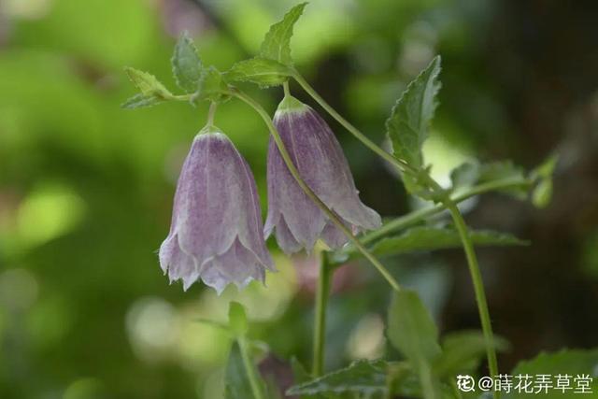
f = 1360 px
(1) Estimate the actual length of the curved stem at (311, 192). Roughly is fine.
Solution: 64 millimeters
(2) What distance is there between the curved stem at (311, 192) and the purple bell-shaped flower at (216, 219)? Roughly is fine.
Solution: 29 millimeters
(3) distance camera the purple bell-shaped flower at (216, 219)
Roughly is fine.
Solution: 360 millimeters
